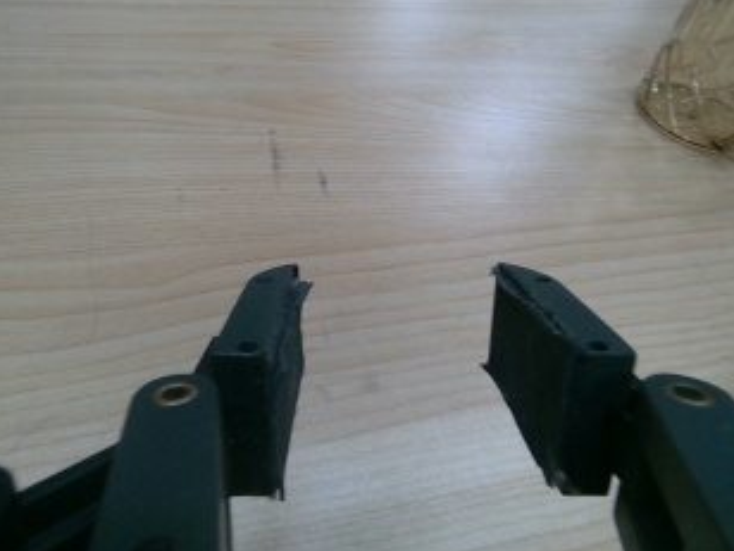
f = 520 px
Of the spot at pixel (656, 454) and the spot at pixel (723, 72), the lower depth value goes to the spot at pixel (656, 454).
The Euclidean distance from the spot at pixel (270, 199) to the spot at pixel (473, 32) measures 21.0 cm.
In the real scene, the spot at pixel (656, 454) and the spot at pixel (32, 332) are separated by 18.6 cm, point to point.
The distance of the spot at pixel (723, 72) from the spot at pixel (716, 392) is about 27.4 cm.
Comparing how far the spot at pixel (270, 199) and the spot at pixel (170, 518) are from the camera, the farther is the spot at pixel (270, 199).
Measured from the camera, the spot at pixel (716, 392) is 7.0 cm away.
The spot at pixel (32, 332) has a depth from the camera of 17.3 cm.
